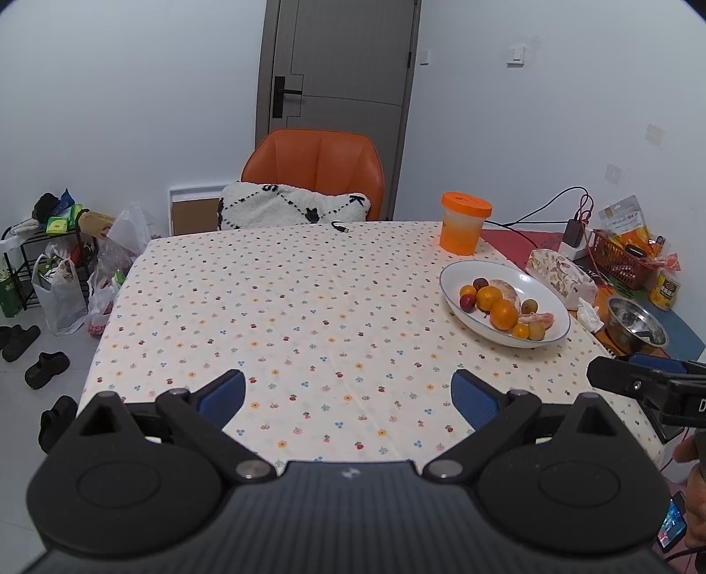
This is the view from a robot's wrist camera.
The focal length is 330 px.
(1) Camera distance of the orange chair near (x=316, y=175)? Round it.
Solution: Somewhere near 107 centimeters.
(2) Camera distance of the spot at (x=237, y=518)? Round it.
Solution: Somewhere near 4 centimeters.
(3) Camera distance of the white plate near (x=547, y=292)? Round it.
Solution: Somewhere near 46 centimeters.
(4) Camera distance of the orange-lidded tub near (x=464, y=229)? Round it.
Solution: Somewhere near 59 centimeters.
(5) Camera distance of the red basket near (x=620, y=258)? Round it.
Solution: Somewhere near 64 centimeters.
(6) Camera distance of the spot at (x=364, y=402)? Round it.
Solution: Somewhere near 30 centimeters.
